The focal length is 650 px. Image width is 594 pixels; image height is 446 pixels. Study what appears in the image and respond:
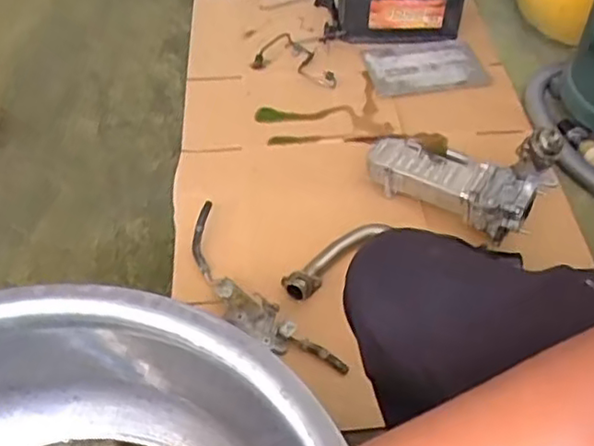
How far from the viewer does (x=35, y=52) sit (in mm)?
1575

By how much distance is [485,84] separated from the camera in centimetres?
164.2

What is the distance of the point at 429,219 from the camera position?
129.5 cm

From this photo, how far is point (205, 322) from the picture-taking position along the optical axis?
21.10 inches

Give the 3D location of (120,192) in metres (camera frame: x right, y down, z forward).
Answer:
(-0.356, -0.062, 1.339)

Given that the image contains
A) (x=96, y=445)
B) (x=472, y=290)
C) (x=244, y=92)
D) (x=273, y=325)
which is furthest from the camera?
(x=244, y=92)

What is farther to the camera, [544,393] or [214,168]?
[214,168]

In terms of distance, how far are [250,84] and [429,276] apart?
44.72 inches

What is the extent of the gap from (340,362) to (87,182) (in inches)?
25.37

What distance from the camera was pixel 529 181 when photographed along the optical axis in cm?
115.9

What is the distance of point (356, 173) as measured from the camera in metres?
1.422

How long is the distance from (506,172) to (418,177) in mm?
163

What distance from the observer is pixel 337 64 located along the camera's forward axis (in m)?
1.585

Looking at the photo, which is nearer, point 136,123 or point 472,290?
point 472,290

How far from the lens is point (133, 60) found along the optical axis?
1599mm

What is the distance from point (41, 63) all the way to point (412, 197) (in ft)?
3.083

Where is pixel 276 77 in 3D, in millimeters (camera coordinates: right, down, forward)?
(-48, -346, 1566)

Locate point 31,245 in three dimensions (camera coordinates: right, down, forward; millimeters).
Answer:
(-486, 41, 1225)

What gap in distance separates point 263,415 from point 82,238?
806 millimetres

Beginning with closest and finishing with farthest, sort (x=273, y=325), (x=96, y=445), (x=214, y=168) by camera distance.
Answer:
(x=96, y=445)
(x=273, y=325)
(x=214, y=168)

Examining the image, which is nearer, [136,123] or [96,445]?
[96,445]

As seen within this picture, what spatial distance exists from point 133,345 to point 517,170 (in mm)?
841

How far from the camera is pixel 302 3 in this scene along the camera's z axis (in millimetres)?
1754
